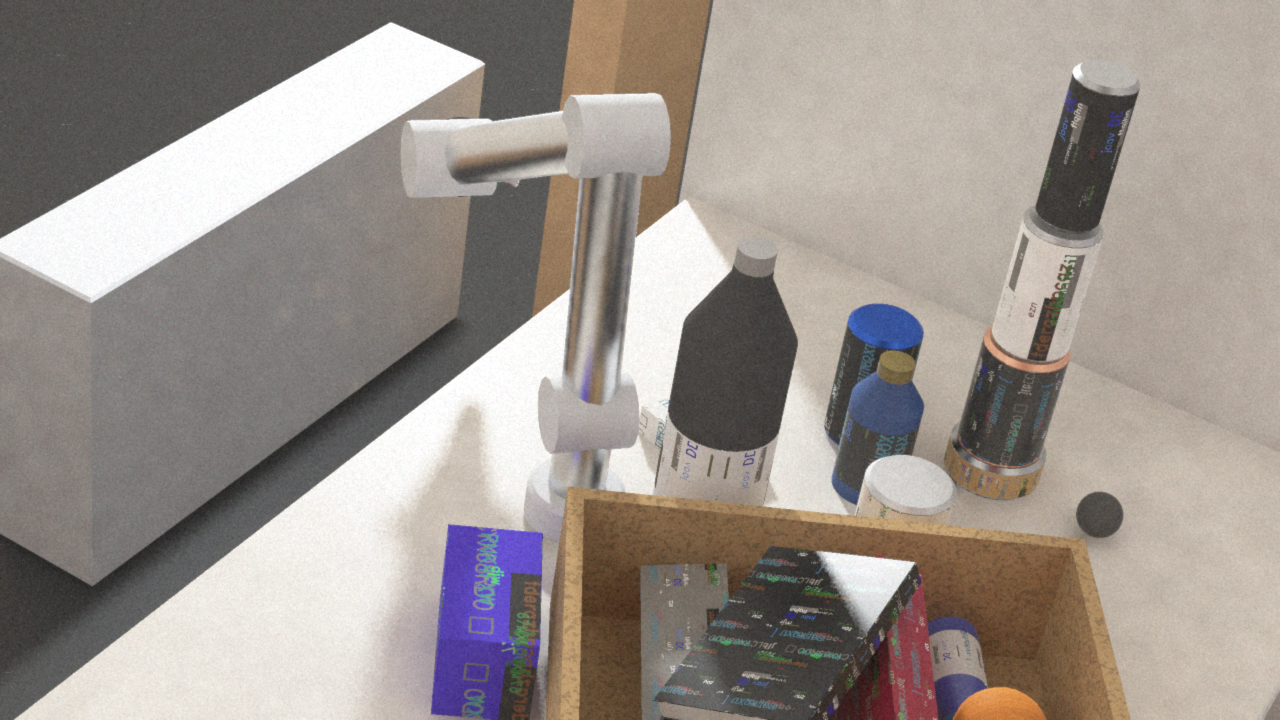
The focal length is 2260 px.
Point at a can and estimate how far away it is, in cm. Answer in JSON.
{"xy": [1009, 406], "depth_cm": 189.9}
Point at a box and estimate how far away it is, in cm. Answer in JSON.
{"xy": [488, 623], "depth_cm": 163.2}
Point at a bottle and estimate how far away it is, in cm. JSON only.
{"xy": [878, 422], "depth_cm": 187.6}
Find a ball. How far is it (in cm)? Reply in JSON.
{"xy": [1099, 514], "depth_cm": 191.1}
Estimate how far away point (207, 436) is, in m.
2.843
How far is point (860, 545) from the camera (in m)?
1.723
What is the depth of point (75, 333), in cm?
254.8
